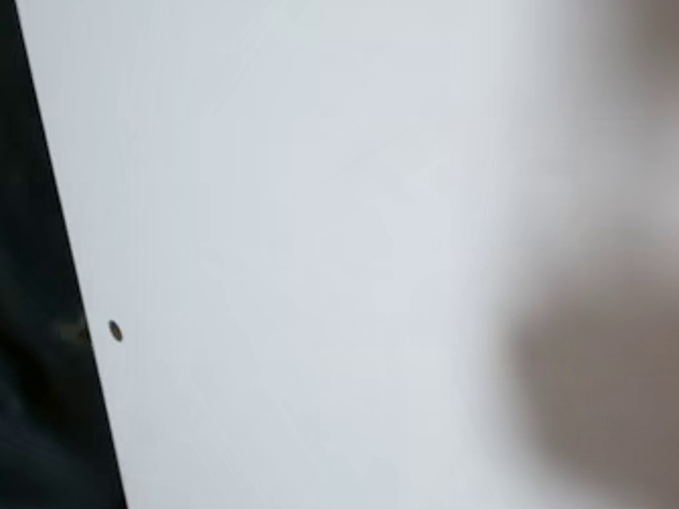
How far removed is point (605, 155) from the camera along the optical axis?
0.337 feet

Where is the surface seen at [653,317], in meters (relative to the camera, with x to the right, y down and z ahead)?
(0.049, 0.010, 0.106)

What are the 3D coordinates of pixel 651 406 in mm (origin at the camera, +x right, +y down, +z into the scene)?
(51, 25, 112)

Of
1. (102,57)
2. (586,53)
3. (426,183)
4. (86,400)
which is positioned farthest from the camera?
(86,400)

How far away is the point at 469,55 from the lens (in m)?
0.114

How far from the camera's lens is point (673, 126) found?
9.4 centimetres

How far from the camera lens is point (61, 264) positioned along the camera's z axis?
15.36 inches

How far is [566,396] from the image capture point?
0.123m

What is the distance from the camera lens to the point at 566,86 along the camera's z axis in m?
0.103

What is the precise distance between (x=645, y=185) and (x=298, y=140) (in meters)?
0.076

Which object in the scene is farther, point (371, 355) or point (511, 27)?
point (371, 355)

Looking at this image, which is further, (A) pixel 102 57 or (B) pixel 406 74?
(A) pixel 102 57

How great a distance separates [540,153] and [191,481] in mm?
181

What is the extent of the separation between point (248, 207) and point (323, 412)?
5.4 cm

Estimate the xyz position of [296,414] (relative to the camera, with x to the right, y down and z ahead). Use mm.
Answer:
(-11, 41, 187)

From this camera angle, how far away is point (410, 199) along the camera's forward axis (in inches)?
5.28

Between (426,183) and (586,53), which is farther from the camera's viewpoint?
(426,183)

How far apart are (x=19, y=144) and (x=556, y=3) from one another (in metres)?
0.313

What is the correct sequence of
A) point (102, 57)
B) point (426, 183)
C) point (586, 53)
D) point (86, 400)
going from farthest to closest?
point (86, 400)
point (102, 57)
point (426, 183)
point (586, 53)

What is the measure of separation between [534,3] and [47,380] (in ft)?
1.293

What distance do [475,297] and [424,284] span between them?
0.040 feet

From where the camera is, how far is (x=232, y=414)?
0.691 feet

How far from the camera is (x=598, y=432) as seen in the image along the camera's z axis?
0.397ft
